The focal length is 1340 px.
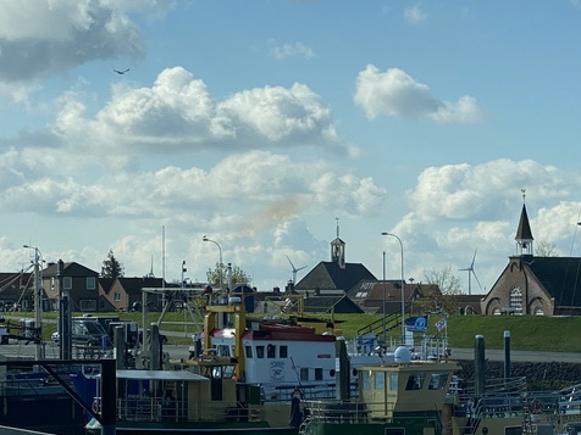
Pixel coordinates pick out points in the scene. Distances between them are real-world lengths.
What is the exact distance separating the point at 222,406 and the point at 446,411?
7.16 m

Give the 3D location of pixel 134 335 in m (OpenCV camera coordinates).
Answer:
(-8.02, 6.11, 68.67)

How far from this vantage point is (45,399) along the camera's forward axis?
40.2 metres

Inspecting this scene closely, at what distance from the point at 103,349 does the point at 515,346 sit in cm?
3027

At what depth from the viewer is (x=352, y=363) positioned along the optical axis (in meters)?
48.5

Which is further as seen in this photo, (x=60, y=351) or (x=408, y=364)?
(x=60, y=351)

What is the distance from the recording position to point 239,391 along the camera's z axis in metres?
43.2

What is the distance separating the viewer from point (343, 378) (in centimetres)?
4254

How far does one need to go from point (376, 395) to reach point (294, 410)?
4.09 meters

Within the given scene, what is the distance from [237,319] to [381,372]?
5.98 metres

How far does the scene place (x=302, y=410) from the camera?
44.0 m

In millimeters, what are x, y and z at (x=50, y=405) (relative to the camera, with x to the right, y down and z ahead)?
(-7263, 5695, 40236)

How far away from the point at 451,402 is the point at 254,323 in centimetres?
774

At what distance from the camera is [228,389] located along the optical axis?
141 feet

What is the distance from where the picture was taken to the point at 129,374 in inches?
1611

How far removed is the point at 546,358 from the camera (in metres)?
70.2

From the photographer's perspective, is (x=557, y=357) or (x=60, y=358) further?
(x=557, y=357)

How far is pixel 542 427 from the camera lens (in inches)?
1545

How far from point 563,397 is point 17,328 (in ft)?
107

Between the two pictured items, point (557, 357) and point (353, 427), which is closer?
point (353, 427)

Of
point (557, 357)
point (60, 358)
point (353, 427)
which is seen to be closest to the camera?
point (353, 427)

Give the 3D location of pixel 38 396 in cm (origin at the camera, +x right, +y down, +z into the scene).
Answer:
(-763, 544, 4024)

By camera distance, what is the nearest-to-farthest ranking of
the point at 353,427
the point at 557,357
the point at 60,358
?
the point at 353,427
the point at 60,358
the point at 557,357
